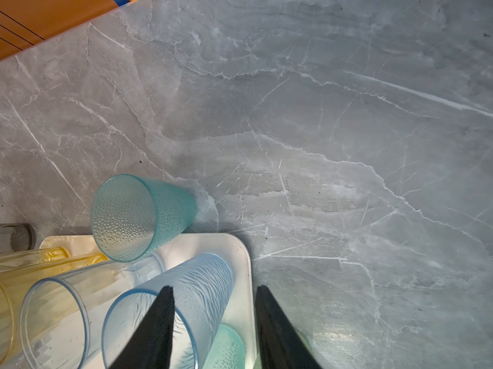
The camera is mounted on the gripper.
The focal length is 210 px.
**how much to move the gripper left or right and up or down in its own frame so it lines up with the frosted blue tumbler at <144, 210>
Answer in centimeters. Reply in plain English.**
To line the gripper up with the frosted blue tumbler at <144, 210> in its own frame, it should move 6.7 cm to the left and 2.5 cm down.

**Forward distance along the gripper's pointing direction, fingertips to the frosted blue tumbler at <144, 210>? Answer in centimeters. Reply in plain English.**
In the gripper's forward direction, the gap from the tips to the frosted blue tumbler at <144, 210> measures 9.9 cm.

